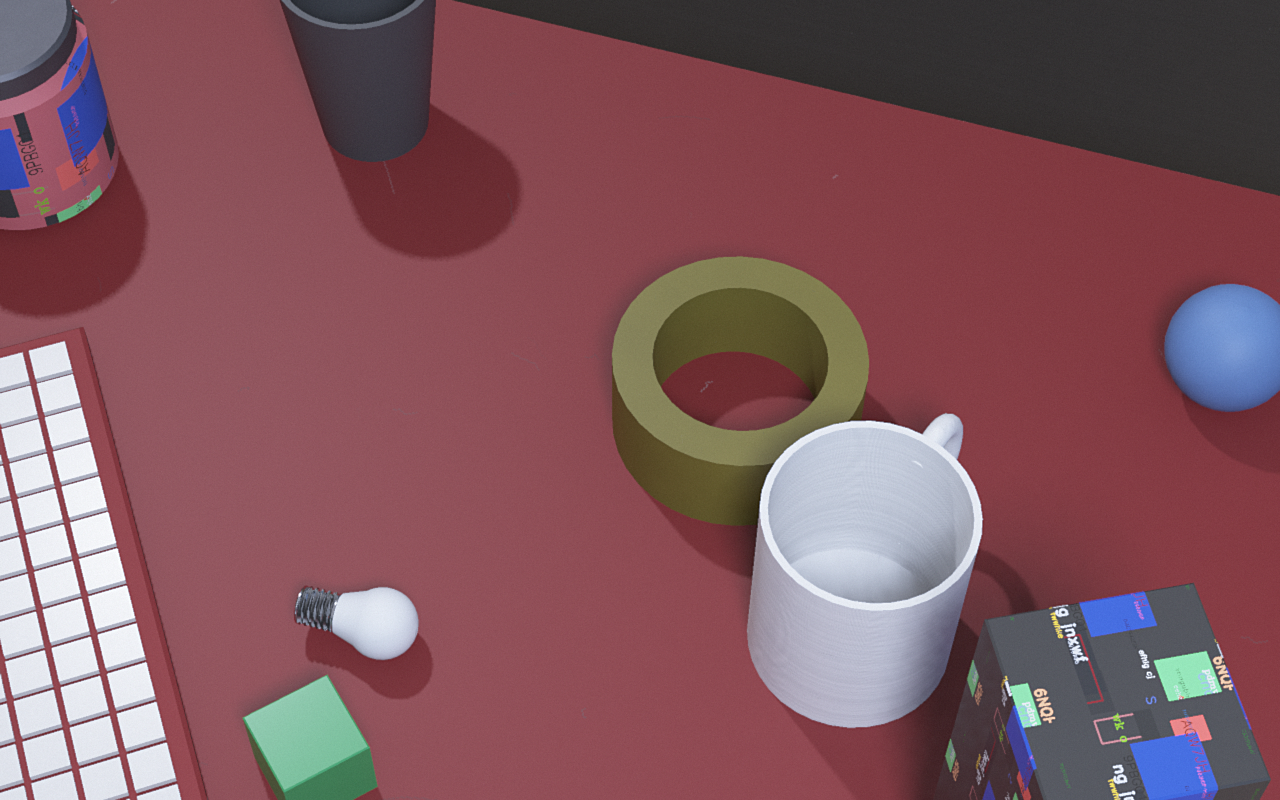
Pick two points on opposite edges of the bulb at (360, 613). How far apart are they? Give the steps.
Real span: about 5.2 cm
Edges: (304, 587), (414, 638)
Span in pixels = sqrt((414 - 304)^2 + (638 - 587)^2) = 121 px
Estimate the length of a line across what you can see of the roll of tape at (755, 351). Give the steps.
Real span: about 11.9 cm
Edges: (633, 475), (822, 284)
Span in pixels = sqrt((822 - 633)^2 + (475 - 284)^2) = 269 px
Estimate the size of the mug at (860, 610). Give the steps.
Real span: about 12.7 cm
Edges: (849, 726), (880, 422)
Span in pixels = sqrt((880 - 849)^2 + (726 - 422)^2) = 306 px
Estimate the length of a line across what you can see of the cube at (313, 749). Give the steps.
Real span: about 4.0 cm
Edges: (264, 775), (357, 728)
Span in pixels = sqrt((357 - 264)^2 + (775 - 728)^2) = 104 px
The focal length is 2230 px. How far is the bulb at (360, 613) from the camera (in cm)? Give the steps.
Depth = focal length * real span / span in pixels = 2230 * 5.2 / 121 = 95.8 cm
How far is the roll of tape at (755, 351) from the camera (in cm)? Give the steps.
Depth = focal length * real span / span in pixels = 2230 * 11.9 / 269 = 98.7 cm
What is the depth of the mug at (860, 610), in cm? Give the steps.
Depth = focal length * real span / span in pixels = 2230 * 12.7 / 306 = 92.6 cm
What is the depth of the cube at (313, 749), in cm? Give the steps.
Depth = focal length * real span / span in pixels = 2230 * 4.0 / 104 = 85.8 cm
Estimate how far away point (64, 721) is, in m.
0.896
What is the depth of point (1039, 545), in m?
0.964
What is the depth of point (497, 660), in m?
0.930
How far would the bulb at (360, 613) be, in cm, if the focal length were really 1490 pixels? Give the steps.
Depth = focal length * real span / span in pixels = 1490 * 5.2 / 121 = 64.0 cm
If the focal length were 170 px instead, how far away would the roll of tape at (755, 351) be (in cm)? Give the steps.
Depth = focal length * real span / span in pixels = 170 * 11.9 / 269 = 7.5 cm
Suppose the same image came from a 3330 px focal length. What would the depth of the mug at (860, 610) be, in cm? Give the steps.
Depth = focal length * real span / span in pixels = 3330 * 12.7 / 306 = 138.2 cm
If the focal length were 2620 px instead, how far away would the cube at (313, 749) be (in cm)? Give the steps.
Depth = focal length * real span / span in pixels = 2620 * 4.0 / 104 = 100.8 cm
